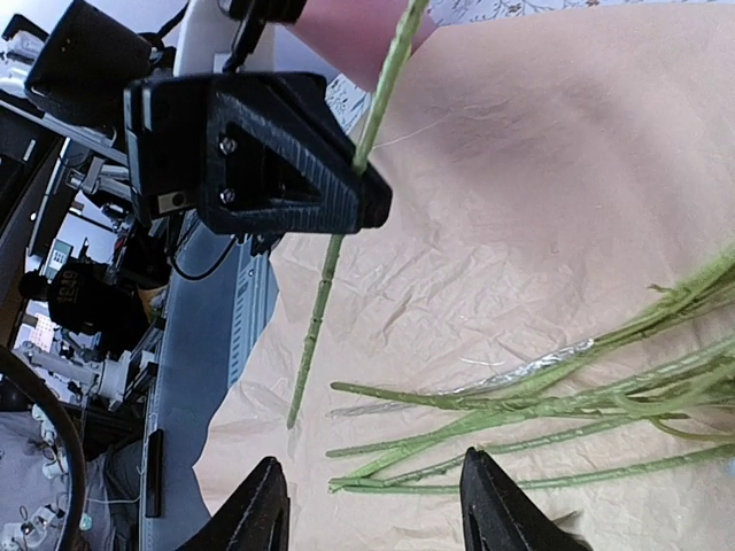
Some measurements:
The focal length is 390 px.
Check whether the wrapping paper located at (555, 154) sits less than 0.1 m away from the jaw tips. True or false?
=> False
